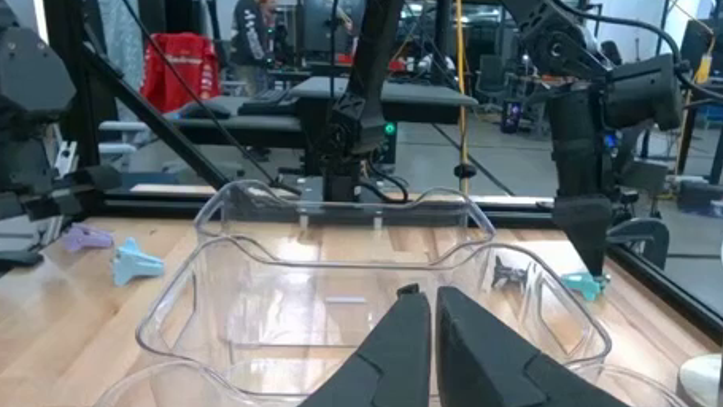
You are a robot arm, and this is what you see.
i need the depth for pixel 433,35
approx. 149.2 centimeters
i need the depth for pixel 653,185
approx. 53.9 centimeters
i need the depth for pixel 487,374
approx. 6.8 centimeters
i need the depth for pixel 658,58
approx. 50.5 centimeters
